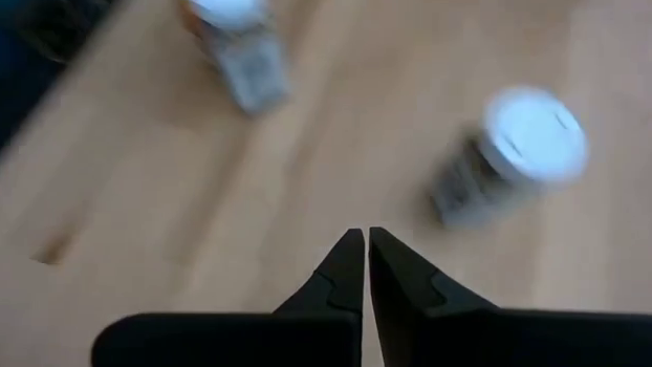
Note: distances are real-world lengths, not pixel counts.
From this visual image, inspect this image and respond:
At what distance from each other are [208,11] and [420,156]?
18.0 centimetres

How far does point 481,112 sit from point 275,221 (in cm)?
19.4

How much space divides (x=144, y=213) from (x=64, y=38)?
0.17 m

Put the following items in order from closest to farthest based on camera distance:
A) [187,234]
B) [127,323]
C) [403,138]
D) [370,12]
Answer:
[127,323], [187,234], [403,138], [370,12]

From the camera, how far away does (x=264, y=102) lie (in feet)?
0.92

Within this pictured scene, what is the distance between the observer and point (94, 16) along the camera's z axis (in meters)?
0.33

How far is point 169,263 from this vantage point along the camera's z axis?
243mm

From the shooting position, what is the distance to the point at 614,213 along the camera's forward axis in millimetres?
252

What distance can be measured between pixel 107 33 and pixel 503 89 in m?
0.37

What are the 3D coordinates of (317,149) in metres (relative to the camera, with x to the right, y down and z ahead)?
(-0.007, -0.027, 0.274)

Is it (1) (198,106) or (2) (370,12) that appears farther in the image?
(2) (370,12)

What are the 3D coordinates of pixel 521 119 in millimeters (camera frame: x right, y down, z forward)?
(94, -31, 160)

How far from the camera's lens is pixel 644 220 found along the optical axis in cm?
24.9

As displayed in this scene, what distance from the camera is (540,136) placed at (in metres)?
0.16

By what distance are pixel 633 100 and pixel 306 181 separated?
0.29m

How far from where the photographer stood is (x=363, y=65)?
0.995 ft

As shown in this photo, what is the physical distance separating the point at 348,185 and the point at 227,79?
0.385 feet

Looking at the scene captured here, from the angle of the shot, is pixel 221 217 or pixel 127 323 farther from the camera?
pixel 221 217

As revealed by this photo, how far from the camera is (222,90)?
0.30 m

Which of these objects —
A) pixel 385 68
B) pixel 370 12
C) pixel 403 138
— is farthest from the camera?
pixel 370 12

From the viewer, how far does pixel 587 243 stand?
24.4 cm

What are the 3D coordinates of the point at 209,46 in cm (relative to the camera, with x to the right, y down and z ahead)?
(-7.6, -8.9, 22.1)
